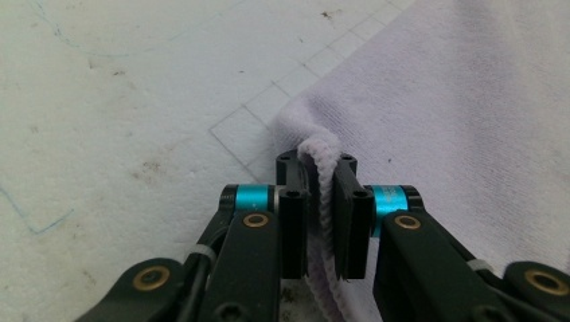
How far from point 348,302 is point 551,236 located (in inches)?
2.99

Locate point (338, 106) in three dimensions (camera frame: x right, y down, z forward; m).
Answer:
(0.023, -0.023, 0.124)

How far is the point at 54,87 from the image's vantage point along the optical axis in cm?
12.8

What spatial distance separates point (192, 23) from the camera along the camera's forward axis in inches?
6.08

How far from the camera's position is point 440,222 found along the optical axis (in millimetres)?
99

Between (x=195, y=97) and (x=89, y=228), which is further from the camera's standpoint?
(x=195, y=97)

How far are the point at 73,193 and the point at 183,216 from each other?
1.66 inches

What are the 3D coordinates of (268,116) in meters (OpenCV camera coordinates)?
(-0.007, -0.020, 0.130)

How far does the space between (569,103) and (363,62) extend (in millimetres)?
107

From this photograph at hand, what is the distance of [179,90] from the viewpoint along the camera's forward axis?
0.133 m

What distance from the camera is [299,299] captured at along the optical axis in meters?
0.081

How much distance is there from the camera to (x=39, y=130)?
4.64 inches

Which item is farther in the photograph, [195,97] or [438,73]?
[438,73]

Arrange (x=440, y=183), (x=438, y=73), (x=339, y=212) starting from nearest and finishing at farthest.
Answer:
(x=339, y=212) < (x=440, y=183) < (x=438, y=73)

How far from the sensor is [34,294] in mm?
91

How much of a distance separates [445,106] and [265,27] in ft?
0.330

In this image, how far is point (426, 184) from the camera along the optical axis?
4.27 inches

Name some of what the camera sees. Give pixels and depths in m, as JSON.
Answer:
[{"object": "towel", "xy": [456, 101], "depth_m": 0.141}]
